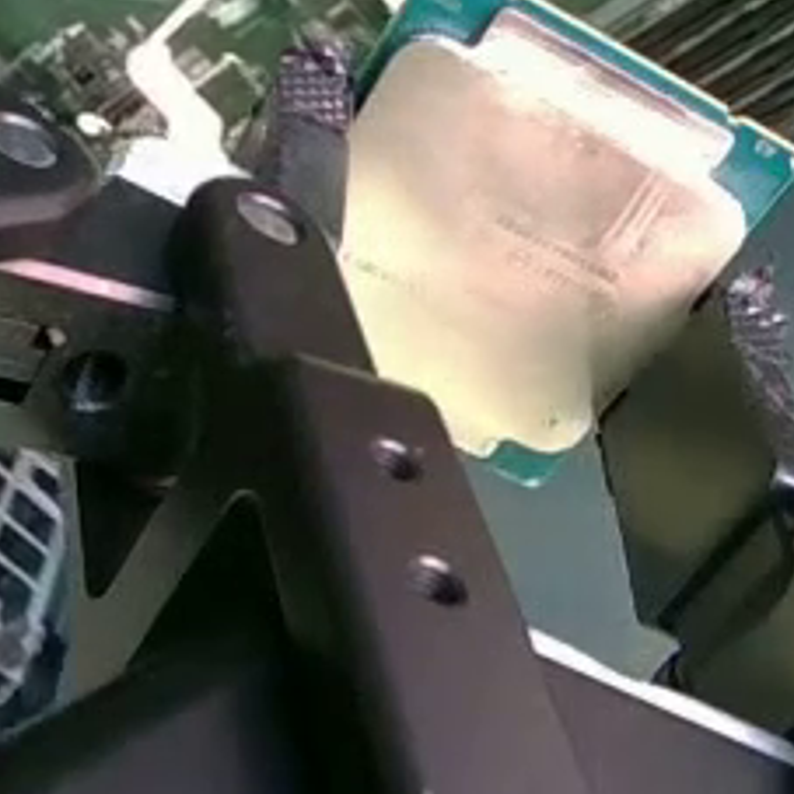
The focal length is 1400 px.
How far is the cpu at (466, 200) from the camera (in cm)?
14.7
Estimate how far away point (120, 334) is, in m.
0.109
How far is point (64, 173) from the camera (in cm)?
10.7
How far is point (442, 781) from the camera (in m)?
0.067
